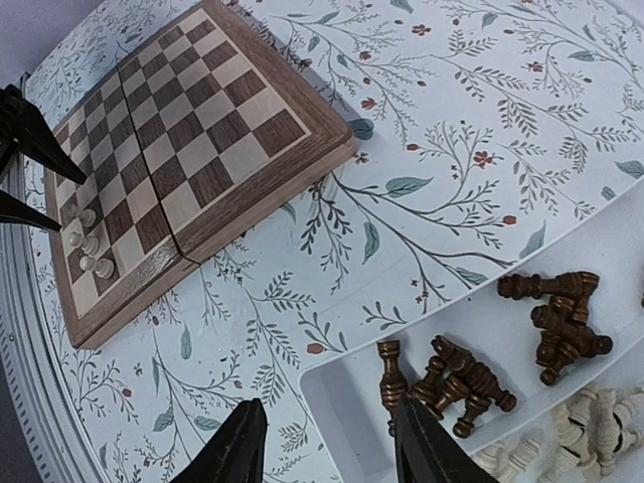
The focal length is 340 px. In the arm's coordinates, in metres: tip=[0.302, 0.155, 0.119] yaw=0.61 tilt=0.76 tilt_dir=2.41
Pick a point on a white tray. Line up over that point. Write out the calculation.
White tray: at (490, 324)
Going straight down, the gripper lands at: (365, 376)
Gap right in the image ~ 0.079 m
Gap up in the image ~ 0.027 m
Image right, in the arm's axes = (cos(yaw), sin(yaw)) = (cos(0.61), sin(0.61)) = (0.820, 0.573)
Image up, in the arm's axes = (-sin(yaw), cos(yaw)) = (-0.573, 0.820)
Move = gap right * image right + gap up * image up = 0.079 * (0.820, 0.573) + 0.027 * (-0.573, 0.820) = (0.049, 0.067) m
Target = tip + move = (0.302, 0.155) + (0.049, 0.067) = (0.351, 0.222) m
Distance to move = sqrt(0.049**2 + 0.067**2) = 0.083 m
Already lined up (within 0.02 m)? 0.083 >= 0.02, so no
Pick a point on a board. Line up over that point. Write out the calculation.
Board: at (202, 133)
Going straight down, the gripper lands at: (365, 376)
Gap right in the image ~ -0.114 m
Gap up in the image ~ 0.177 m
Image right, in the arm's axes = (cos(yaw), sin(yaw)) = (cos(0.61), sin(0.61)) = (0.820, 0.573)
Image up, in the arm's axes = (-sin(yaw), cos(yaw)) = (-0.573, 0.820)
Move = gap right * image right + gap up * image up = -0.114 * (0.820, 0.573) + 0.177 * (-0.573, 0.820) = (-0.195, 0.080) m
Target = tip + move = (0.302, 0.155) + (-0.195, 0.080) = (0.107, 0.235) m
Distance to move = sqrt((-0.195)**2 + 0.080**2) = 0.211 m
Already lined up (within 0.02 m)? 0.211 >= 0.02, so no
